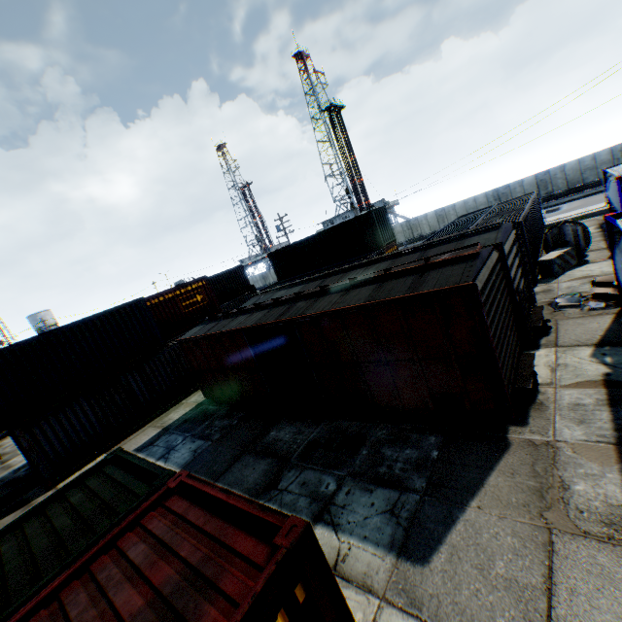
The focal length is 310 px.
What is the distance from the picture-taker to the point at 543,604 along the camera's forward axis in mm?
4051

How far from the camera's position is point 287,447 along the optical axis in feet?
30.9

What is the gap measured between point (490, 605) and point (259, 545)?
11.9 ft

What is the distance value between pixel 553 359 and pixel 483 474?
4.61 m

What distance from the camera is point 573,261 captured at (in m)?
14.6

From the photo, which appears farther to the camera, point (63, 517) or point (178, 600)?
point (63, 517)

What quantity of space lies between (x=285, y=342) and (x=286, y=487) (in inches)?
306

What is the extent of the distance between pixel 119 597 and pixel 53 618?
76cm

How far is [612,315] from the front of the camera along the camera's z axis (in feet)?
31.4

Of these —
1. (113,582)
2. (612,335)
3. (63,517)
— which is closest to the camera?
(113,582)

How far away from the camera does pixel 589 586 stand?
13.3 feet

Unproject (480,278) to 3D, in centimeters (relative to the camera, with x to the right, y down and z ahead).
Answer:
(363, -70, 666)

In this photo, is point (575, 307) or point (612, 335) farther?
point (575, 307)

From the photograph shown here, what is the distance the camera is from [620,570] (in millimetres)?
4074

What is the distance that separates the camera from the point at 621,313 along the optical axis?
9492mm

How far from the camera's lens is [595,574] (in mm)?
4133

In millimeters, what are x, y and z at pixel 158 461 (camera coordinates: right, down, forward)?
(-5697, 5624, 11648)

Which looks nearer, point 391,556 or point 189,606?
point 189,606

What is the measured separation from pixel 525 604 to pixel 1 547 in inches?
295

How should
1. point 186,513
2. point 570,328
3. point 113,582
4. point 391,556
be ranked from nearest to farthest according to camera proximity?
point 113,582 → point 186,513 → point 391,556 → point 570,328

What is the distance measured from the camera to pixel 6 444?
22766 mm

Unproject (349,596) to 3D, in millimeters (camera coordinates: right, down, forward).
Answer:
(616, 4575, 4988)

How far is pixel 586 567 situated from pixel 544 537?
0.54 metres
